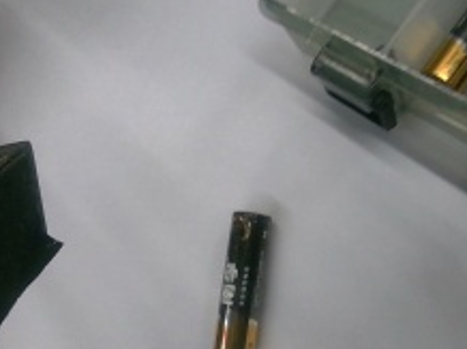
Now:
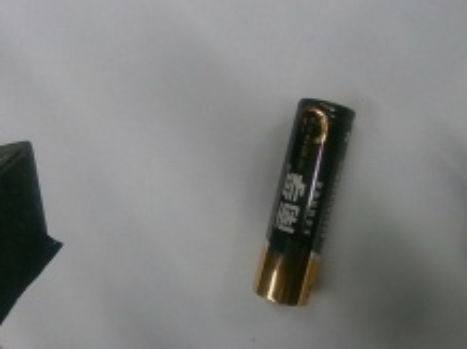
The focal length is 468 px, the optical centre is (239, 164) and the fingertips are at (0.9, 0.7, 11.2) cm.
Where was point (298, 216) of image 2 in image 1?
[234, 292]
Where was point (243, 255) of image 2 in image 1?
[203, 328]
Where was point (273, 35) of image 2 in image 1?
[217, 169]
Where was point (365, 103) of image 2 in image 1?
[281, 210]
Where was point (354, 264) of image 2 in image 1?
[283, 328]
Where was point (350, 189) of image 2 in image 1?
[274, 273]
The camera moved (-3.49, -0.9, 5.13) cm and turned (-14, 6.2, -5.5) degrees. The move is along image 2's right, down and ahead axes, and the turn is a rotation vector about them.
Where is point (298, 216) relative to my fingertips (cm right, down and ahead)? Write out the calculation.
Match in image 1: (234, 292)
Lens distortion: small
Corrected for the turn = (234, 292) rotated by (14, -6.2, 5.5) degrees = (177, 172)
Parallax in x = 177 - 298 = -121 px
Pixels from centre = 177 - 239 = -62 px
Depth = (focal length * move right - pixels from centre * move ahead) / parallax = (468 * (-3.49) - (-62) * 5.13) / (-121) = (-1633.32 - (-318.06)) / (-121) = -1315.26 / (-121) = 10.9 cm
Right of the camera = (x - centre x) * depth / focal length = (298 - 239) * 10.9 / 468 = 1.4 cm
Down from the camera = (y - centre y) * depth / focal length = (216 - 164) * 10.9 / 468 = 1.2 cm
Offset = (right, down, depth) - fingertips = (1.4, 1.2, 10.9) - (0.9, 0.7, 11.2) = (0.5, 0.5, -0.3) cm
If I closed now, would that point be between the fingertips? yes
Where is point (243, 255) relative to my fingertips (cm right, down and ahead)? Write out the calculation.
Match in image 1: (203, 328)
Lens distortion: small
Corrected for the turn = (203, 328) rotated by (14, -6.2, 5.5) degrees = (145, 203)
Parallax in x = 145 - 243 = -98 px
Pixels from centre = 145 - 239 = -94 px
Depth = (focal length * move right - pixels from centre * move ahead) / parallax = (468 * (-3.49) - (-94) * 5.13) / (-98) = (-1633.32 - (-482.22)) / (-98) = -1151.1 / (-98) = 11.7 cm
Right of the camera = (x - centre x) * depth / focal length = (243 - 239) * 11.7 / 468 = 0.1 cm
Down from the camera = (y - centre y) * depth / focal length = (255 - 164) * 11.7 / 468 = 2.3 cm
Offset = (right, down, depth) - fingertips = (0.1, 2.3, 11.7) - (0.9, 0.7, 11.2) = (-0.8, 1.6, 0.5) cm
If I closed now, would that point be between the fingertips? maybe
